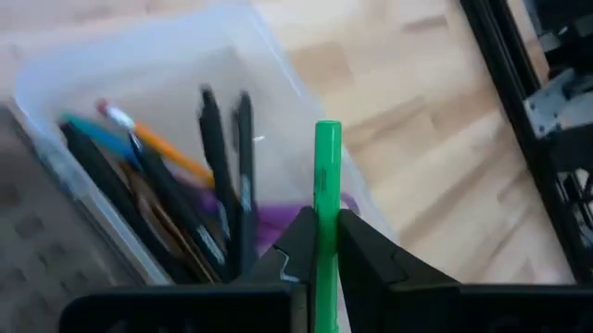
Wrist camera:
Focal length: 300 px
<question>how far the green marker near (326,176) from pixel (563,84)
Tell me briefly.</question>
<answer>About 49.9 centimetres, straight-line.</answer>
<question>Check if the green marker near (326,176) is closer to camera than pixel (363,251). (Y/N)</question>
<answer>N</answer>
<question>Which is at less depth: pixel (434,215) or pixel (285,290)? Tell me briefly.</question>
<answer>Pixel (285,290) is nearer.</answer>
<question>How far is pixel (227,108) located from pixel (363,251)? Tell me briefly.</question>
<answer>Just about 15.8 centimetres.</answer>
